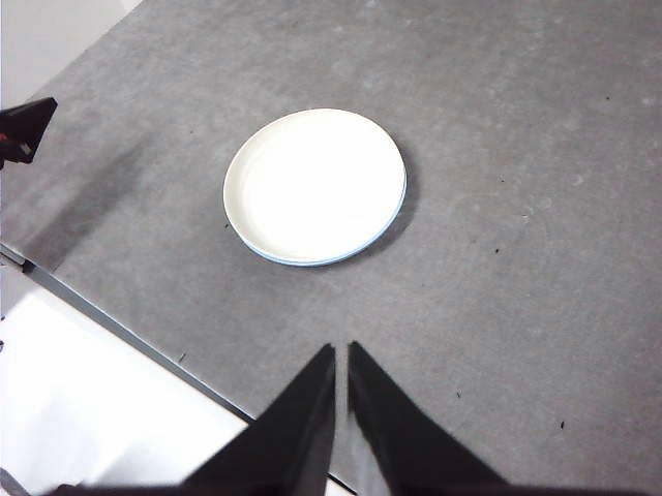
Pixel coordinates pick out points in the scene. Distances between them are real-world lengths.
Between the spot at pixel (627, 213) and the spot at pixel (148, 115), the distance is 61.6 centimetres.
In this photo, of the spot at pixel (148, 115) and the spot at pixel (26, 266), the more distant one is the spot at pixel (148, 115).
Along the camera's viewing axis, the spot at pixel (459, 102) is 57.4 centimetres out.
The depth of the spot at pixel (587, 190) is 47.7 centimetres.
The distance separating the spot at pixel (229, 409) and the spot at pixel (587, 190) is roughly 41.2 centimetres.
